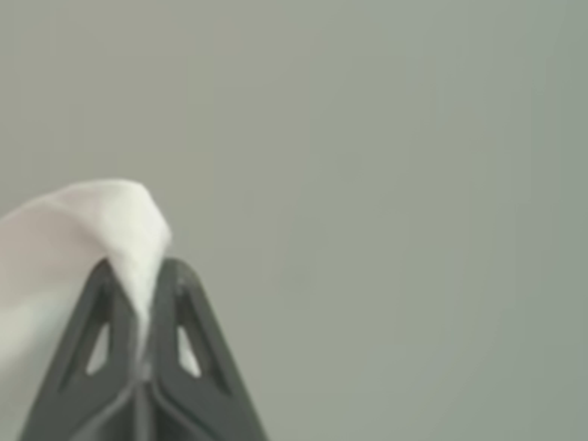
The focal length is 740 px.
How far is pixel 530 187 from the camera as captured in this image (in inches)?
15.80

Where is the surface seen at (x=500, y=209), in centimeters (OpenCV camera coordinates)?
(10.1, -0.5, 40.7)

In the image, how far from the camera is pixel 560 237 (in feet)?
1.349

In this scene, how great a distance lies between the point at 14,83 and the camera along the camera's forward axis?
1.265ft

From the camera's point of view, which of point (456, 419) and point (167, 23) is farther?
point (456, 419)

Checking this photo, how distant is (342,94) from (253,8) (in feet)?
0.204

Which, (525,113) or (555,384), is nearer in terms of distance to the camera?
(525,113)

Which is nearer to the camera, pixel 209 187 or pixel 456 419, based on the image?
pixel 209 187

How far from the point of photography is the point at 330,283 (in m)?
0.427

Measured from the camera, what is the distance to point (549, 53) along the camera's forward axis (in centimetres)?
37.8

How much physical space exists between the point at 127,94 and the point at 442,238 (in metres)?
0.183

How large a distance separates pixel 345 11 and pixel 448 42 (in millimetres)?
51

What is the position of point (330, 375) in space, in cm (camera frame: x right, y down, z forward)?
(1.9, 9.1, 45.0)

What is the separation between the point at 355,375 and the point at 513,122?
16.6 centimetres

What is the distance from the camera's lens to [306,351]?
0.443 m

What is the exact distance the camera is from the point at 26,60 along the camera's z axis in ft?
1.250

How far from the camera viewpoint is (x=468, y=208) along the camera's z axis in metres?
0.407

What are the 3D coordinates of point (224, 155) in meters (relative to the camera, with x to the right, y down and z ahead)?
(-0.037, -0.035, 0.399)

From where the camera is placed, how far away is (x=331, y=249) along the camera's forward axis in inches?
16.50

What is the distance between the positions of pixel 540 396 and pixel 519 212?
4.51 inches

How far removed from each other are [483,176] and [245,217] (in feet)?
0.395
